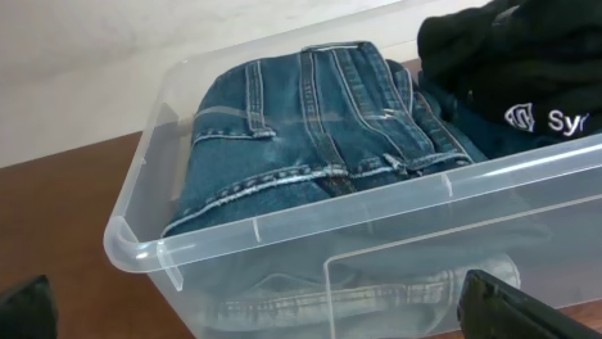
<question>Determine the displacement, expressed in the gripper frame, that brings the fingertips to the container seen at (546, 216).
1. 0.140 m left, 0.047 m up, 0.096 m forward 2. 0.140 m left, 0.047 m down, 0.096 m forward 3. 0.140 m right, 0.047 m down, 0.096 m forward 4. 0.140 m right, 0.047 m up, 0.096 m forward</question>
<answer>3</answer>
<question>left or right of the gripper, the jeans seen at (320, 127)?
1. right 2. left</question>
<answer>1</answer>
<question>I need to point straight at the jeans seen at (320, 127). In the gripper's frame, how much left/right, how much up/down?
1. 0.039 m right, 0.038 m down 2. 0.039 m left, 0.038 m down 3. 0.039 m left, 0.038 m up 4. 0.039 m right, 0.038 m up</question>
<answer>1</answer>
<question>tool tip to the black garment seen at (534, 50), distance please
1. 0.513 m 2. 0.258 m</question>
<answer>2</answer>
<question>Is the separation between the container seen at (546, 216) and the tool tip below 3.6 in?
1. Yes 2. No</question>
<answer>2</answer>
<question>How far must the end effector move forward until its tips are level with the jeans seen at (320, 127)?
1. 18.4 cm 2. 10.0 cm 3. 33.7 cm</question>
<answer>1</answer>
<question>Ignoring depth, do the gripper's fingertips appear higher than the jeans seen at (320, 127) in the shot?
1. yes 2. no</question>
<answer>2</answer>
